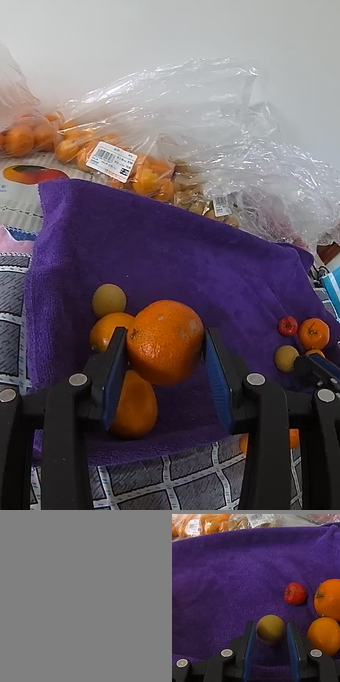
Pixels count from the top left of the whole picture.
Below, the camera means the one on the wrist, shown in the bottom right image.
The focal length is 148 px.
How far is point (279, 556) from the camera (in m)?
0.217
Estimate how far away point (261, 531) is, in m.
0.223
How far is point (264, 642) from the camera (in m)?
0.116
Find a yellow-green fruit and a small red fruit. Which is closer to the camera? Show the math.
Yellow-green fruit: at (270, 628), depth: about 10.7 cm
Small red fruit: at (295, 593), depth: about 14.9 cm
Depths: 10.7 < 14.9
Closer to the camera: yellow-green fruit
